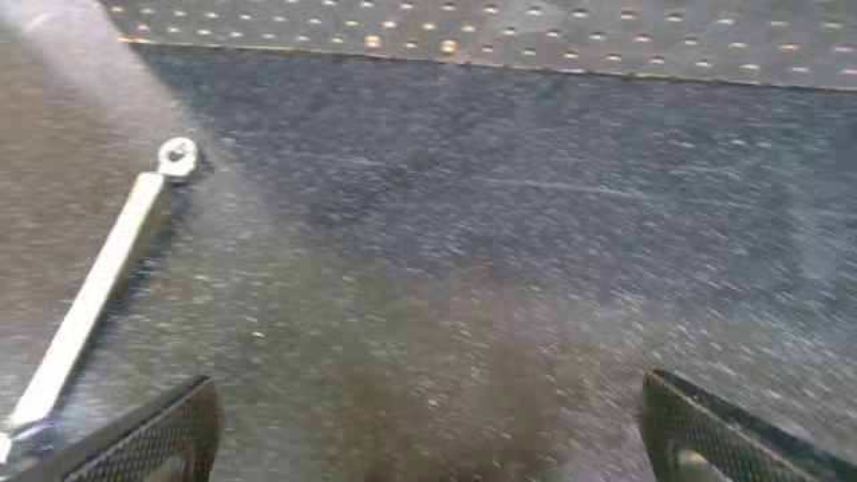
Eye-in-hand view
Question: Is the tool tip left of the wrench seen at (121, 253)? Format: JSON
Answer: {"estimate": false}

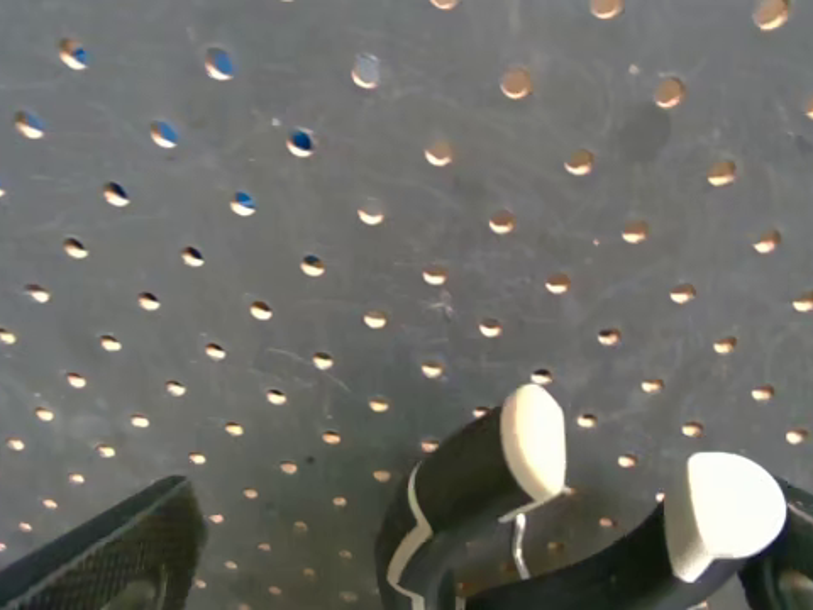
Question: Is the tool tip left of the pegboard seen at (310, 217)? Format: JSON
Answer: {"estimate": false}

